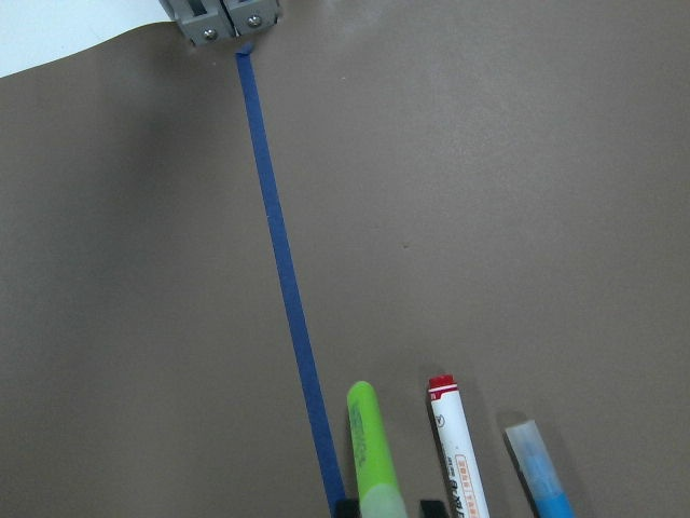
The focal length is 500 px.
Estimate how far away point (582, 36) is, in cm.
32.4
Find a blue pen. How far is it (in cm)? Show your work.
Pixel: (542, 480)
Edges: (525, 479), (553, 467)
Span in the image = √((553 − 525)² + (479 − 467)²) = 30 px
Actual span ≈ 1.5 cm
Distance from the camera = focal length × actual span ÷ span in the image = 500 × 1.5 ÷ 30 = 25.0 cm
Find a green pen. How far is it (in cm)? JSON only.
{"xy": [377, 480], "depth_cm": 19.3}
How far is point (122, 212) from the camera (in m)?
0.334
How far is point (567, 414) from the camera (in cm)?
26.0
